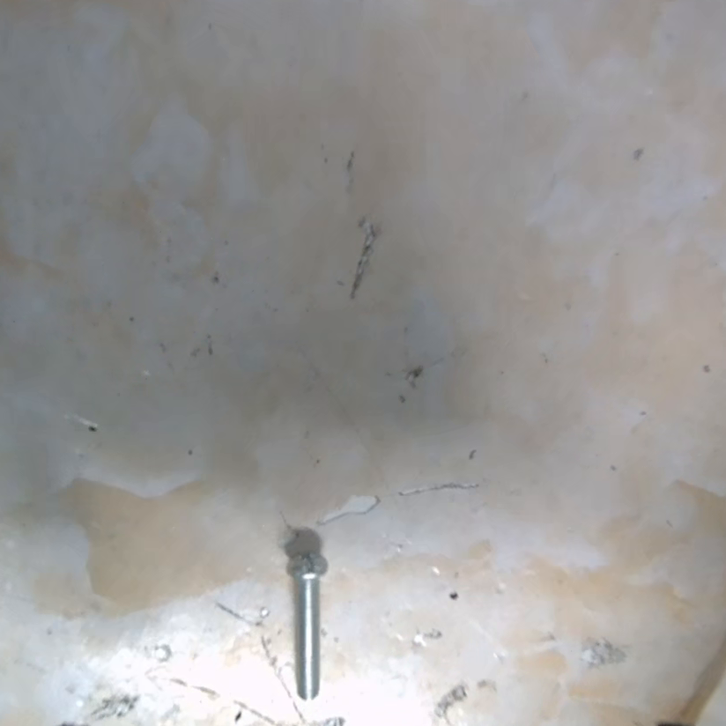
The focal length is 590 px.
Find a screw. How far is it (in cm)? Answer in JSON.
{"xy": [309, 566], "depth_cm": 13.7}
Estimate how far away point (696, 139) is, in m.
0.15
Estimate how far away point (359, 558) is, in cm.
14.3
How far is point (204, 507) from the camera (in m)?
0.14
